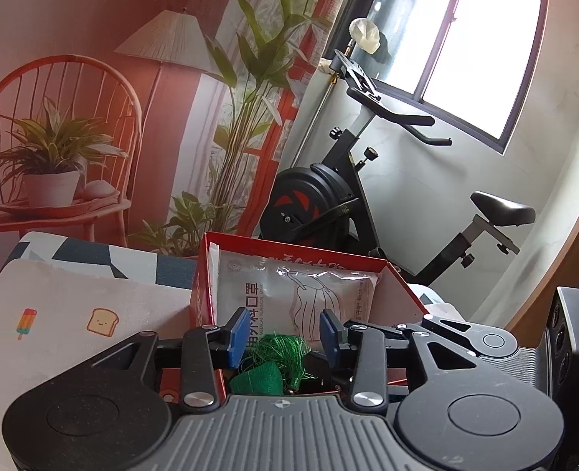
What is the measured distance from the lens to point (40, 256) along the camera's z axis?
31.2 centimetres

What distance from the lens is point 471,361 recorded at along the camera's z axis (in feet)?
0.227

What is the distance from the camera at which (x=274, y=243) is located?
0.355m

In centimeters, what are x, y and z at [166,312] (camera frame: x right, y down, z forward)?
(-16.2, 10.0, 34.4)

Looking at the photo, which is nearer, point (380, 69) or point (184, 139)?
point (184, 139)

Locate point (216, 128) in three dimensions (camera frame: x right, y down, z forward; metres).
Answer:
(-0.177, -0.265, 0.656)

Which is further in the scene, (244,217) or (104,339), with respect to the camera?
(244,217)

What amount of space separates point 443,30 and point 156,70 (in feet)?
4.195

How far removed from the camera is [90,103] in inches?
15.86

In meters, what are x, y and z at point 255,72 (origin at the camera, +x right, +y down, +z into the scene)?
(-0.082, -0.406, 0.632)

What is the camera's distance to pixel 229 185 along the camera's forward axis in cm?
79.2

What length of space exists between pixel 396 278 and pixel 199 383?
1.270 feet

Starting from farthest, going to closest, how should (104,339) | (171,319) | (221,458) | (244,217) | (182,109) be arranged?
1. (244,217)
2. (182,109)
3. (171,319)
4. (104,339)
5. (221,458)

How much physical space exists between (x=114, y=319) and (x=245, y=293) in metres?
0.172

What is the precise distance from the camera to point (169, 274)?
412 mm

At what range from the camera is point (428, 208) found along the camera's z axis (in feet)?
3.481

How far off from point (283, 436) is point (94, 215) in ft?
2.181

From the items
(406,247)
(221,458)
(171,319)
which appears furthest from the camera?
(406,247)

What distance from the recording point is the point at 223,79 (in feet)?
1.920

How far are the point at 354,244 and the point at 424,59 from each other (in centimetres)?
96.0

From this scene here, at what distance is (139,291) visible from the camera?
35.3 cm

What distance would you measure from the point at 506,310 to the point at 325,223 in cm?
68.9

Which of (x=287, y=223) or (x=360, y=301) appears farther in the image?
(x=287, y=223)
